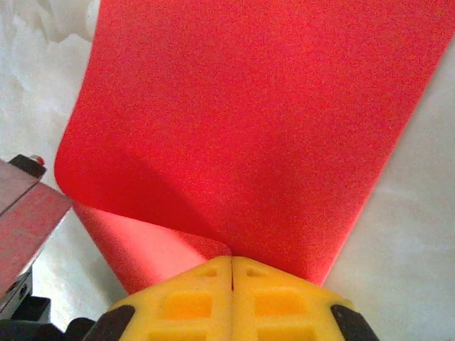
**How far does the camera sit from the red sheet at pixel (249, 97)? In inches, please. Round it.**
3 inches.

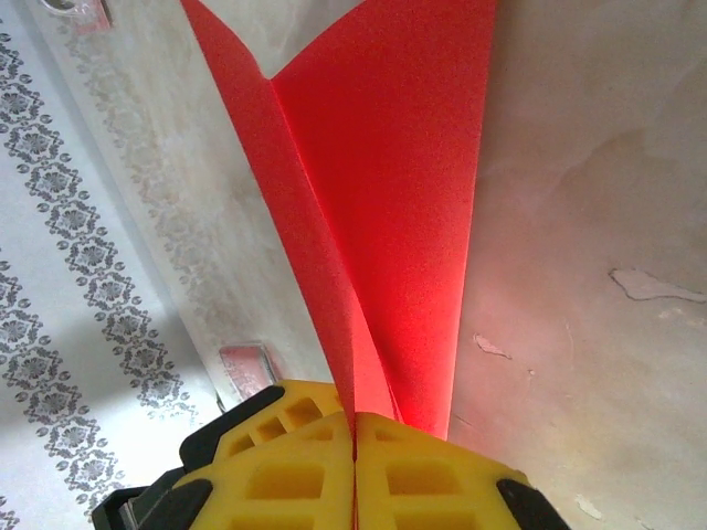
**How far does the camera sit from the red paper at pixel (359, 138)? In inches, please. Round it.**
5 inches.

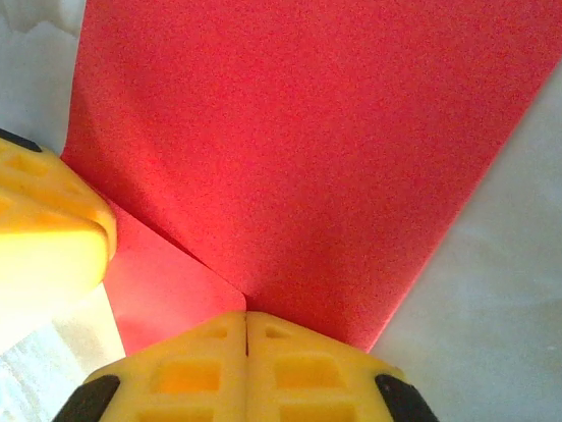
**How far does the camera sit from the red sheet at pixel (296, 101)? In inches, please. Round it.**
3 inches.

